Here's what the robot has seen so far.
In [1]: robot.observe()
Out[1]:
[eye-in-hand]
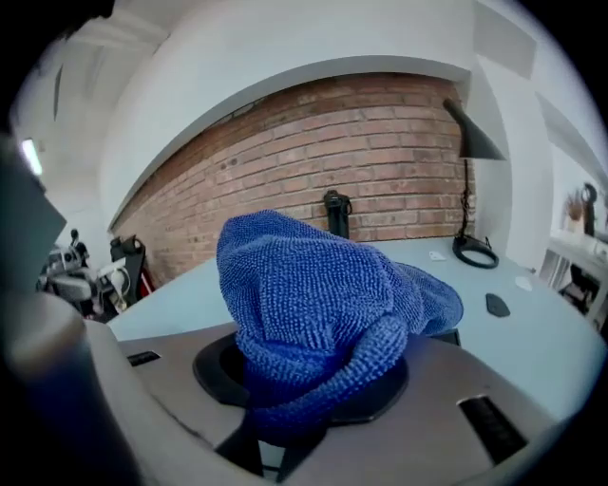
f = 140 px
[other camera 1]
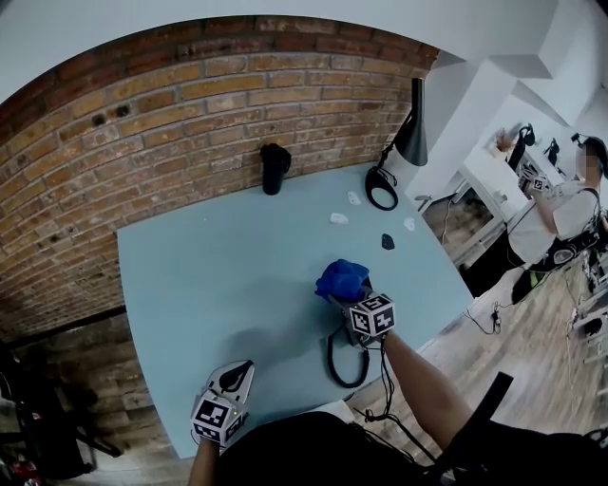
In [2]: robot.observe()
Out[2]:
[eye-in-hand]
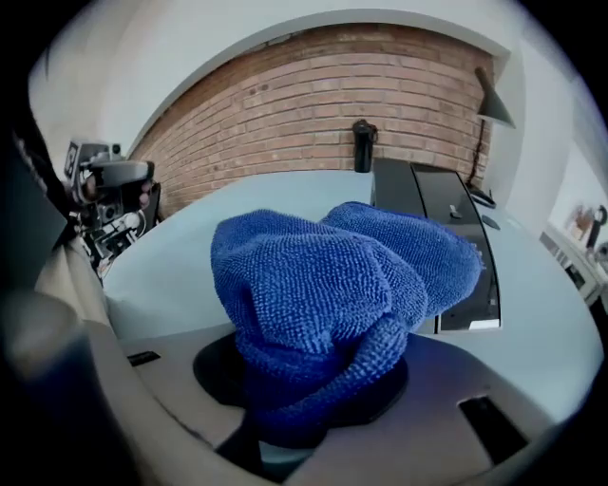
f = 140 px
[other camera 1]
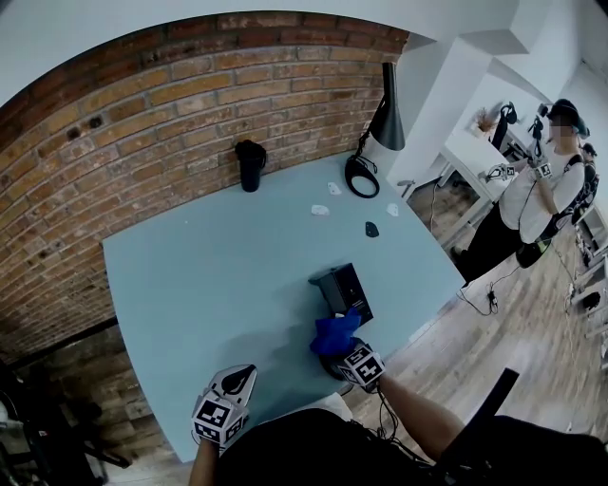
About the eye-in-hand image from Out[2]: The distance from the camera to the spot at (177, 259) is 222 millimeters.
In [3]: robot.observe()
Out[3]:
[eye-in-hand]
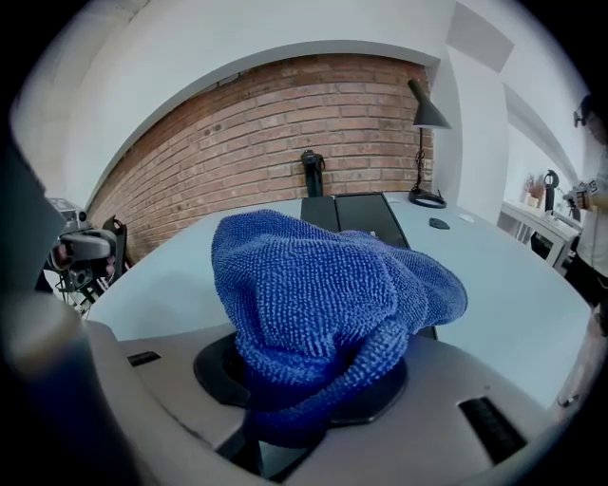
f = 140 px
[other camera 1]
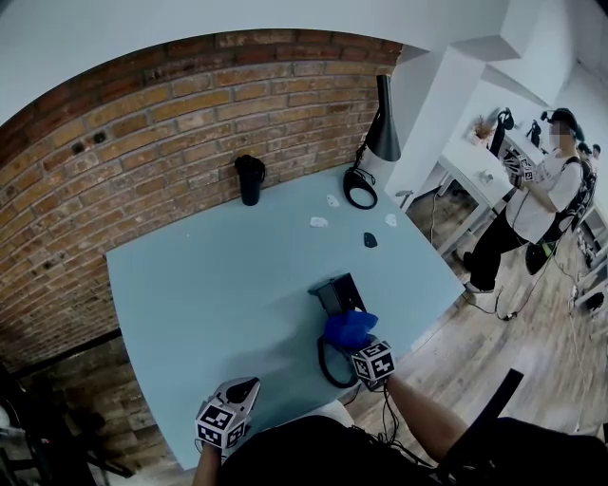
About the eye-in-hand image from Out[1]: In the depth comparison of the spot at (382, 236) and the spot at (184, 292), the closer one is the spot at (184, 292).
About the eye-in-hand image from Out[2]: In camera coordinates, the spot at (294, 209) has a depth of 318 millimeters.
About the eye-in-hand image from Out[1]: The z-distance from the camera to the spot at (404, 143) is 400 millimeters.
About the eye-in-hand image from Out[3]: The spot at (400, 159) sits 547 millimeters from the camera.
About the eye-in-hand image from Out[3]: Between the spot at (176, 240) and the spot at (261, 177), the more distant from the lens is the spot at (261, 177).
